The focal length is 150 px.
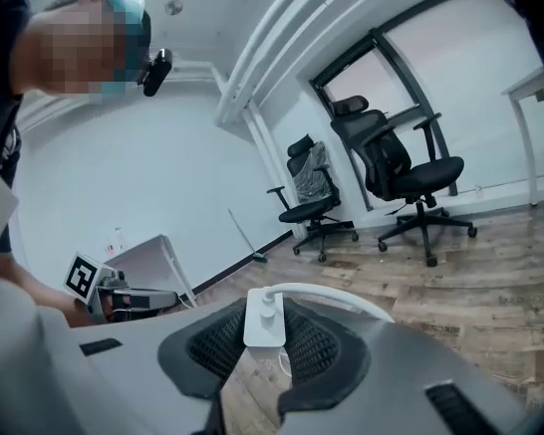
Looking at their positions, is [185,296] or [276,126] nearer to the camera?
[185,296]

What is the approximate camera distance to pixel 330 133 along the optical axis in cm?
149.0

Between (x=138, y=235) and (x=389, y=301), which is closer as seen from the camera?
(x=389, y=301)

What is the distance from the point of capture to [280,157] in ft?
6.36

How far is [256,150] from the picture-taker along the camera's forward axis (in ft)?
7.73

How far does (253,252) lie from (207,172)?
1.25 meters

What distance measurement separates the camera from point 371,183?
0.96 m

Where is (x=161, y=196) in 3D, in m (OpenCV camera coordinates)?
(-1.284, -0.258, 1.512)

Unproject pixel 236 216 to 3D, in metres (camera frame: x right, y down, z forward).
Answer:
(-0.480, -0.015, 2.001)

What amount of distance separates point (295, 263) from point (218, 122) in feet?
7.31

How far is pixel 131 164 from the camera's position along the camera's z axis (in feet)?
4.39

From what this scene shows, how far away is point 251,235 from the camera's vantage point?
208.2 cm

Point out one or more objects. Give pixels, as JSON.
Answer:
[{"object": "white charger", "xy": [262, 317]}]

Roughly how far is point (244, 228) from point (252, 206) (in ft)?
1.14

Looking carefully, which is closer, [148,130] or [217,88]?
[148,130]

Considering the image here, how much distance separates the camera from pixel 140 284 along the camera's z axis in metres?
1.23

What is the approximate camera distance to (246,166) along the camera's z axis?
7.238 feet

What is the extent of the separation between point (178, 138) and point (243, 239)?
64.58 inches
